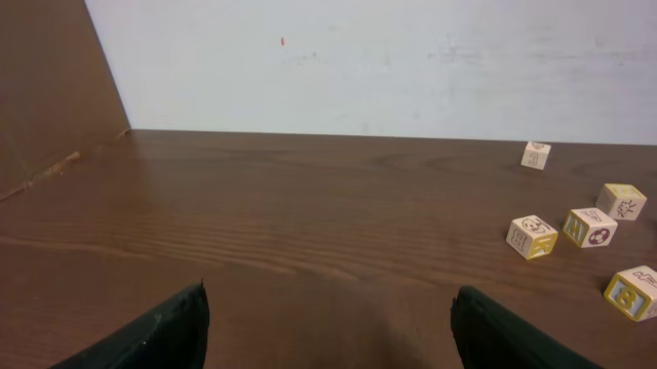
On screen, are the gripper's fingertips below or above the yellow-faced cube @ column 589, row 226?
below
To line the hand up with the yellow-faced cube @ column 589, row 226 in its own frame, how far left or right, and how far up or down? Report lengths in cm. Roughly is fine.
right 26 / down 11
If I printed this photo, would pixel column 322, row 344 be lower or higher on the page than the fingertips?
lower
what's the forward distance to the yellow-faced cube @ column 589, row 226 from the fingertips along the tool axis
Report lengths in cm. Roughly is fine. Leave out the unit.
21
